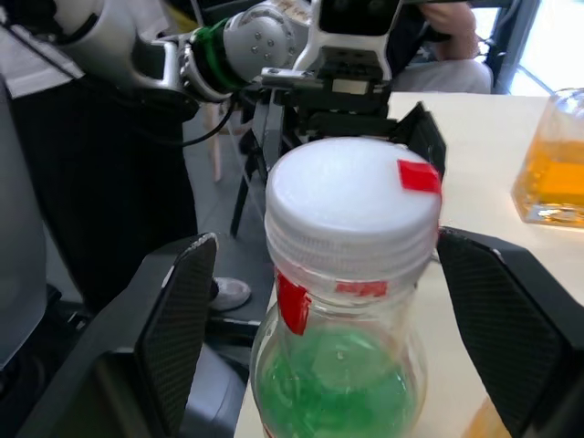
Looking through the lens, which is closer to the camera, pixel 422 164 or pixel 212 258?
pixel 422 164

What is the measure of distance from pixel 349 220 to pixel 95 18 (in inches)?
12.86

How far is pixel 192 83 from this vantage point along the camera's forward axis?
34.1 cm

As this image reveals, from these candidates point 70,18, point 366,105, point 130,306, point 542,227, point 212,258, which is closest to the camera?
point 130,306

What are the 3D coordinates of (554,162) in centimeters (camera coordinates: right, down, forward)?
(22.9, -4.5, 31.2)

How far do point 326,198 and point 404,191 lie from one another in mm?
16

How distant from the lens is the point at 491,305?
7.4 cm

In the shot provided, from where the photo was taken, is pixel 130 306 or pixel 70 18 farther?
pixel 70 18

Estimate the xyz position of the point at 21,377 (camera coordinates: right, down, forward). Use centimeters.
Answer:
(-28.1, 16.9, 36.8)

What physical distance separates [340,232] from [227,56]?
0.29 m

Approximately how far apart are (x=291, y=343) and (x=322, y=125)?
5.70 inches

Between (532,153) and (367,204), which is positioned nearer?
(367,204)

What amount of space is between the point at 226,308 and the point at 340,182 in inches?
45.29

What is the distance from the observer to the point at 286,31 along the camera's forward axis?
0.924 ft

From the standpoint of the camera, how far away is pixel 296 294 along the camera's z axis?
0.08m

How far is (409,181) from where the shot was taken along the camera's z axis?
0.07m

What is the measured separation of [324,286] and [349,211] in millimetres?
16

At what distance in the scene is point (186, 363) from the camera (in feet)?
0.25

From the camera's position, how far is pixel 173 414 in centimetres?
7.0

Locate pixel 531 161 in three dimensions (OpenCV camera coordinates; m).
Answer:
(0.220, -0.048, 0.330)

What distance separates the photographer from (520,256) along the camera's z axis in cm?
7.4

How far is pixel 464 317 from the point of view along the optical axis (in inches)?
3.29

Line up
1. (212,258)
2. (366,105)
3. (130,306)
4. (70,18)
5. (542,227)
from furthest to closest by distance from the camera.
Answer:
(542,227), (70,18), (366,105), (212,258), (130,306)
